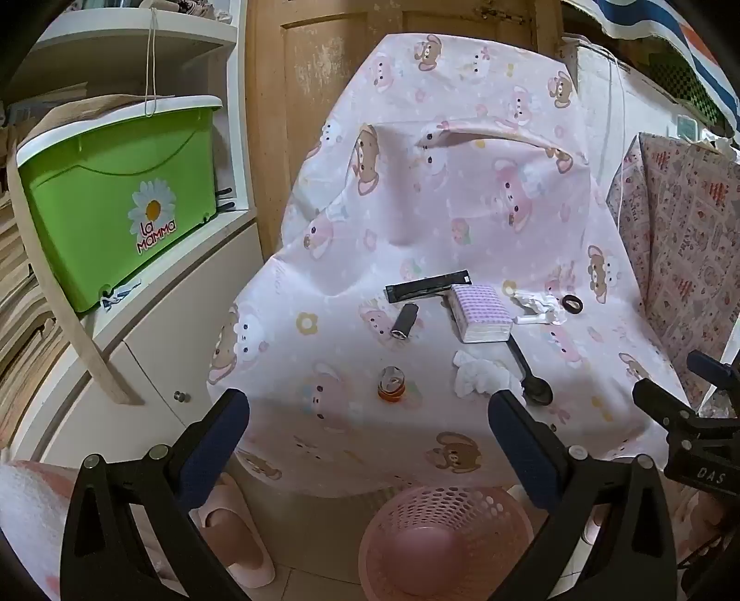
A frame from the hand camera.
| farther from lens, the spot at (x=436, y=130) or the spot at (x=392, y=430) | The spot at (x=436, y=130). |
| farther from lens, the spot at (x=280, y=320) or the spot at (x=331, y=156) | The spot at (x=331, y=156). |
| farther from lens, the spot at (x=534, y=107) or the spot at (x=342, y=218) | The spot at (x=534, y=107). |
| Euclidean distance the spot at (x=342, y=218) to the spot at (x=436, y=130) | 14 cm. |
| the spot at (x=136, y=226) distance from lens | 33 cm. |
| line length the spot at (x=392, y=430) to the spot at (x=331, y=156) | 39 cm. |
